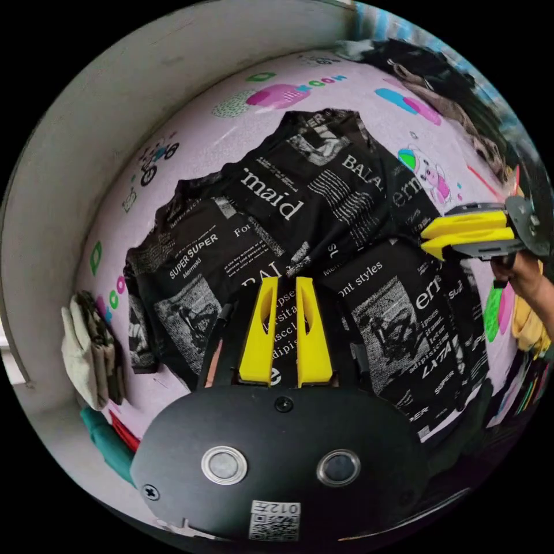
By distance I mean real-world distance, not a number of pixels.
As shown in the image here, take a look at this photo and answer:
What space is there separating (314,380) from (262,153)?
1.034 ft

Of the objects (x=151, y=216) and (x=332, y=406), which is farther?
(x=151, y=216)

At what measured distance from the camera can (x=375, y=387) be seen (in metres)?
0.186

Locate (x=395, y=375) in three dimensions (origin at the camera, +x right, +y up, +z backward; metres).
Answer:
(0.176, -0.141, -0.185)

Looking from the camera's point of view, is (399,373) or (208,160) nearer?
(399,373)

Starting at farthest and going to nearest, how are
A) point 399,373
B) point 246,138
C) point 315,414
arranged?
point 246,138, point 399,373, point 315,414

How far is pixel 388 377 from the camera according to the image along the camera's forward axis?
0.187 metres

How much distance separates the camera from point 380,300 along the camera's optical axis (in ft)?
0.640

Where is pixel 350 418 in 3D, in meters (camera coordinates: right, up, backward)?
(0.025, -0.047, -0.041)

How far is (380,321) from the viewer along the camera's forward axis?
0.639 feet

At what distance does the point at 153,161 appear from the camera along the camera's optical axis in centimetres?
27.4

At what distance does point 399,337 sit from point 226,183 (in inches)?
14.07

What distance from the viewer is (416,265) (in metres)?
0.193

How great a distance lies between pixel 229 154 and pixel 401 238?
1.104ft

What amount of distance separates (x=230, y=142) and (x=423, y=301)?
45.1 cm

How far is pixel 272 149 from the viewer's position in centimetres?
22.9

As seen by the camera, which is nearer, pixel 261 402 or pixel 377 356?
pixel 261 402

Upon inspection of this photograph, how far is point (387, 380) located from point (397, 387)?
31 mm

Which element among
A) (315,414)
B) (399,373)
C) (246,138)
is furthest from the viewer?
(246,138)

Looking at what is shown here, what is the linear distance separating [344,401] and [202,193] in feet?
1.051

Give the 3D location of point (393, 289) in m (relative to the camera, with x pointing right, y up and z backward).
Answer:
(0.161, -0.009, -0.195)

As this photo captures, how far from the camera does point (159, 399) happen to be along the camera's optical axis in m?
0.257

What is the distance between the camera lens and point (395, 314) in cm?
19.3
